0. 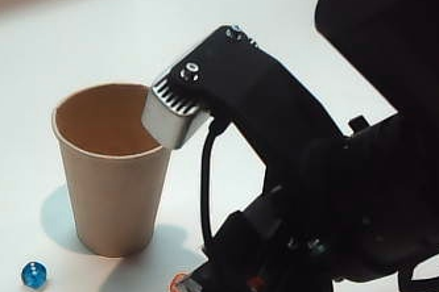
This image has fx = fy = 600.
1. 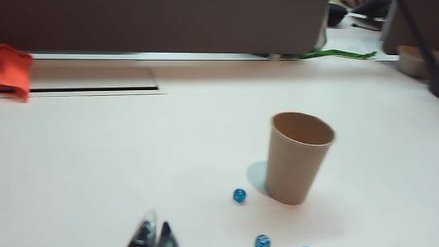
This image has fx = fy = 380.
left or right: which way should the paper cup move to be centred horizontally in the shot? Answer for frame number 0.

right

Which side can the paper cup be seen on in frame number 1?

right

